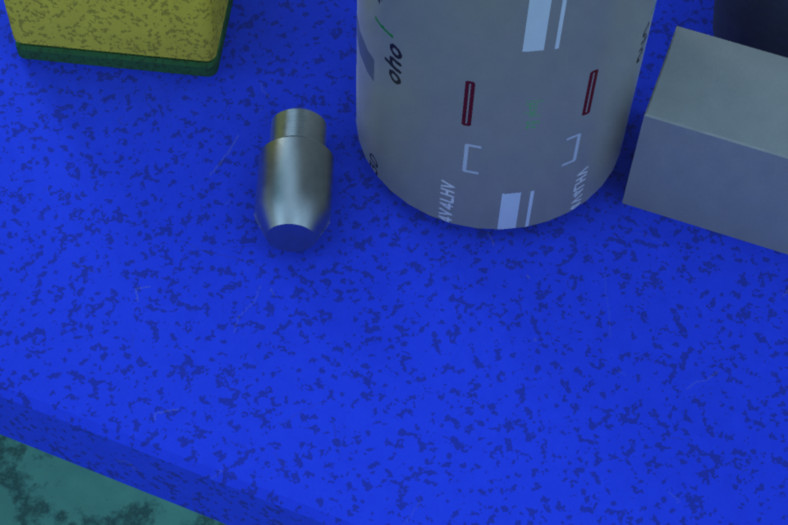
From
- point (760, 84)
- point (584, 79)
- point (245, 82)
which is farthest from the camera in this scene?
point (245, 82)

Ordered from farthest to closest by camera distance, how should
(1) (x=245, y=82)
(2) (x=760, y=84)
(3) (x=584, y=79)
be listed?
1. (1) (x=245, y=82)
2. (2) (x=760, y=84)
3. (3) (x=584, y=79)

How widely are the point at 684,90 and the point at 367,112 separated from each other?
3.31 inches

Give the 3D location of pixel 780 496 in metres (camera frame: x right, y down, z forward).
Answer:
(0.097, 0.059, 0.399)

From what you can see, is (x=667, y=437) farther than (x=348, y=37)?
No

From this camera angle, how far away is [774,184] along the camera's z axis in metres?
0.42

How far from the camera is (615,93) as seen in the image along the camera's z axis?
0.40 metres

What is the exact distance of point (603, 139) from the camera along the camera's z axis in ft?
1.37

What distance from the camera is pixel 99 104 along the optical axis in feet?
1.51

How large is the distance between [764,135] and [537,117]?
0.06 m

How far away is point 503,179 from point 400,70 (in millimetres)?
42

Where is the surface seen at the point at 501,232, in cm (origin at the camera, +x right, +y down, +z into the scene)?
(3.0, -0.8, 44.0)

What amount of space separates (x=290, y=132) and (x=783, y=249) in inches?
5.47

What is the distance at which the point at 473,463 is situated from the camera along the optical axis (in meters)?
0.40

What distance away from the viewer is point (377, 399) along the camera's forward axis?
16.17 inches

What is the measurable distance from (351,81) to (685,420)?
5.55 inches

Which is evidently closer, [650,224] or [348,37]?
[650,224]

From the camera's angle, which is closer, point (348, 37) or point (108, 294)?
point (108, 294)

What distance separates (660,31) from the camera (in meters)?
0.48

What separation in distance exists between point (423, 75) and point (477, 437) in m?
0.09

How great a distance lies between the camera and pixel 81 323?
1.381 feet

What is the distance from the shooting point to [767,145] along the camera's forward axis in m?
0.41

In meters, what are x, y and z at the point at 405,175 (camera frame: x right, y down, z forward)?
(0.003, -0.023, 0.427)
